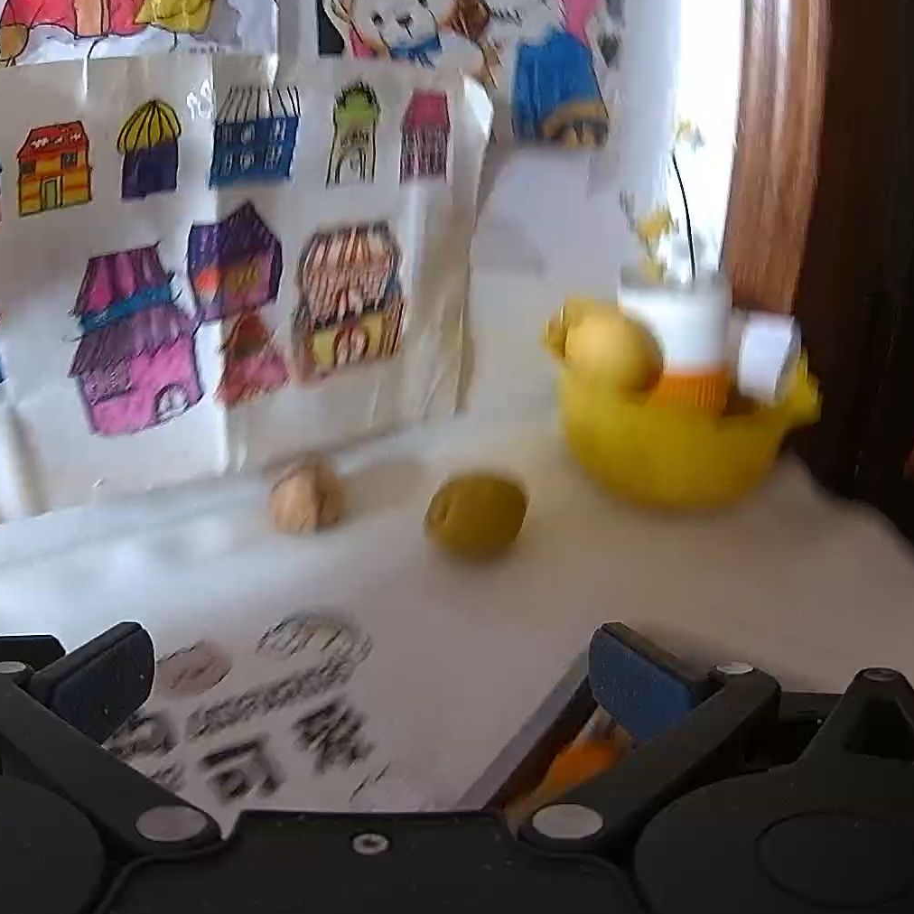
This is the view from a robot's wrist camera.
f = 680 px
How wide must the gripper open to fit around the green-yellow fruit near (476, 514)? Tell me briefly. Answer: Something like 2.2 inches.
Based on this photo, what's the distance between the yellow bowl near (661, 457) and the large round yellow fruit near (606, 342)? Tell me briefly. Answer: ~3.3 inches
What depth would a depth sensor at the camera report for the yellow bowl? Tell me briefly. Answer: Somewhere near 16.0 inches.
